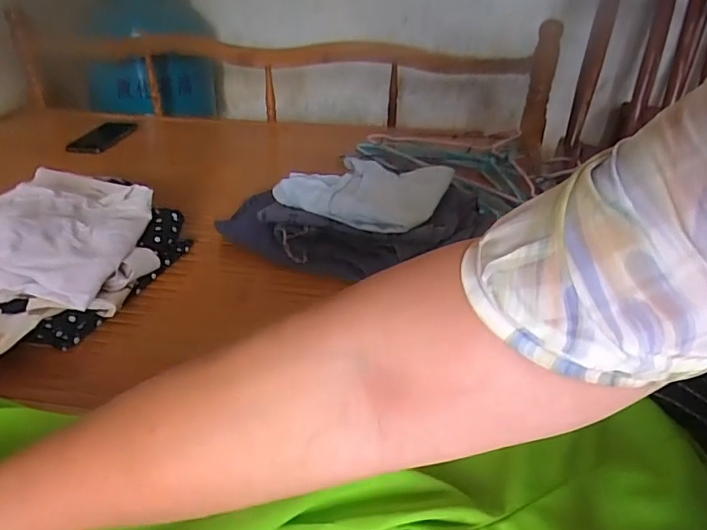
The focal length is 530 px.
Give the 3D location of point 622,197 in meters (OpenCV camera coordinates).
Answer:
(0.095, -0.024, 0.188)

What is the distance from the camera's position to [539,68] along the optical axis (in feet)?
3.548

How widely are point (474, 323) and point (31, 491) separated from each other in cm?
22.0

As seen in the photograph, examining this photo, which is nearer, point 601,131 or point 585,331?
point 585,331

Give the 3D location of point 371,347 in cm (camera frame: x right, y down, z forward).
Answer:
(0.8, 3.4, 22.3)

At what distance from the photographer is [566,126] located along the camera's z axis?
1.174m

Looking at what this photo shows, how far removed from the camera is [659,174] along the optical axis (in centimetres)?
18.3

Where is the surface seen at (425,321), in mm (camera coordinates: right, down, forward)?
(29, 23, 219)

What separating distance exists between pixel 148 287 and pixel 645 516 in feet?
1.721

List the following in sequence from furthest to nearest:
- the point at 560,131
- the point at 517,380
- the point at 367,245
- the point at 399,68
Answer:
the point at 399,68
the point at 560,131
the point at 367,245
the point at 517,380

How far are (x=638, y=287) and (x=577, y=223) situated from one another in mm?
30

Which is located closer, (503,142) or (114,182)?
(114,182)

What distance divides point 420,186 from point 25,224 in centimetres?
45.4

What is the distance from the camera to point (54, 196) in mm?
597

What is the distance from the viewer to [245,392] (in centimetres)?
23.3

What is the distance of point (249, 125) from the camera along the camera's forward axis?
3.602ft

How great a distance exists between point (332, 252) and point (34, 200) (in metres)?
0.330

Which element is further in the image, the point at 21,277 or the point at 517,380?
the point at 21,277

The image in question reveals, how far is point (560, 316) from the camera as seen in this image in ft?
0.633

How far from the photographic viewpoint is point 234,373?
23.5 cm

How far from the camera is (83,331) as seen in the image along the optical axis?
0.534 metres

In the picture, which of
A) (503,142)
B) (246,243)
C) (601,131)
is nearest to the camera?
(246,243)

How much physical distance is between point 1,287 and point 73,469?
0.349 meters
